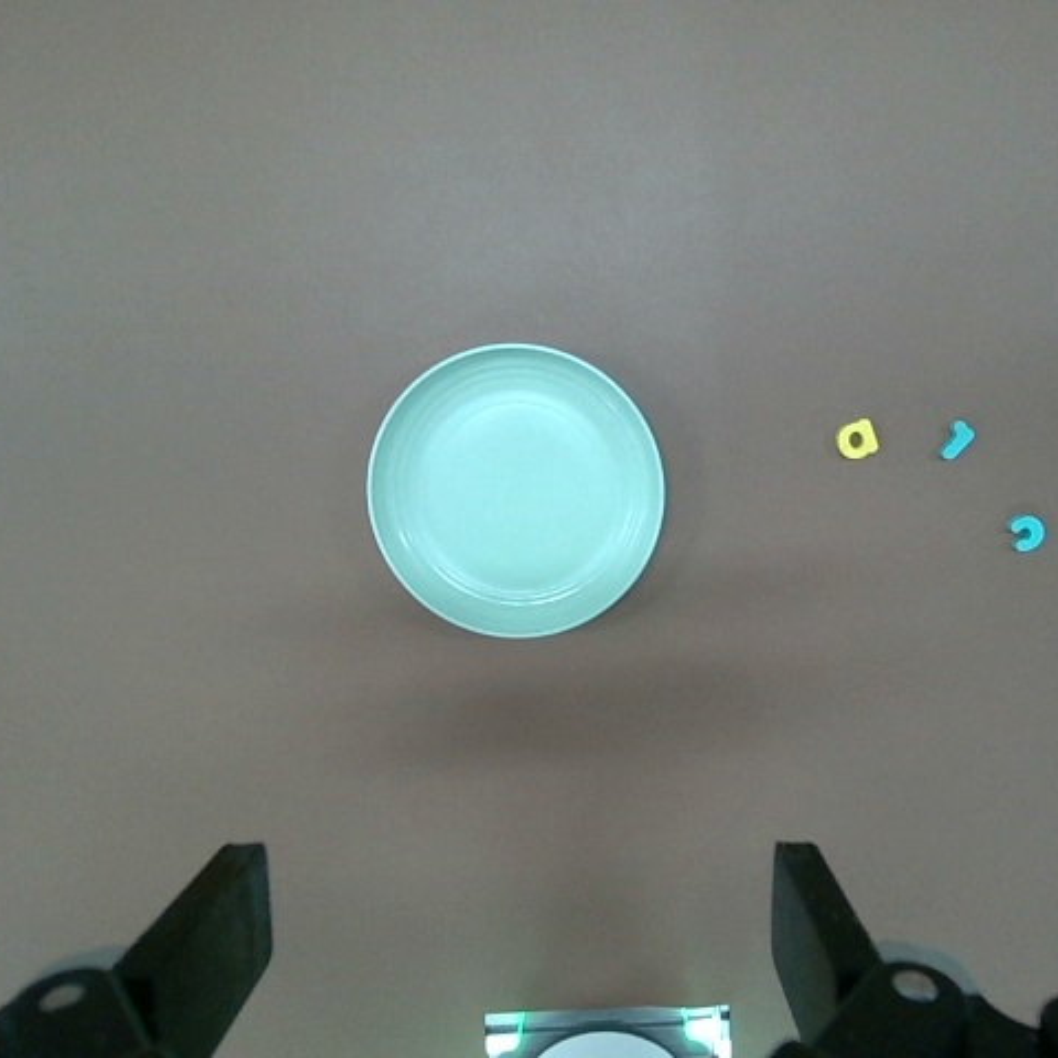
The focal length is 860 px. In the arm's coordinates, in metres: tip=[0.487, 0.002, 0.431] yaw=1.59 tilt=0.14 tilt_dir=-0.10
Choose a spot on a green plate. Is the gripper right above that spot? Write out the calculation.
Green plate: pixel (514, 490)
Going straight down, the gripper lands at: (572, 487)
Offset right in the image ~ -0.040 m
Offset up in the image ~ -0.001 m
Image right, in the arm's axes = (cos(yaw), sin(yaw)) = (cos(1.59), sin(1.59)) = (-0.019, 1.000)
Image up, in the arm's axes = (-sin(yaw), cos(yaw)) = (-1.000, -0.019)
Move = offset right * image right + offset up * image up = -0.040 * (-0.019, 1.000) + (-0.001) * (-1.000, -0.019) = (0.002, -0.040) m
Target = tip + move = (0.487, 0.002) + (0.002, -0.040) = (0.489, -0.038) m
Length of the move = sqrt(0.002**2 + (-0.040)**2) = 0.040 m
Lined up (within 0.02 m)? 0.040 >= 0.02, so no
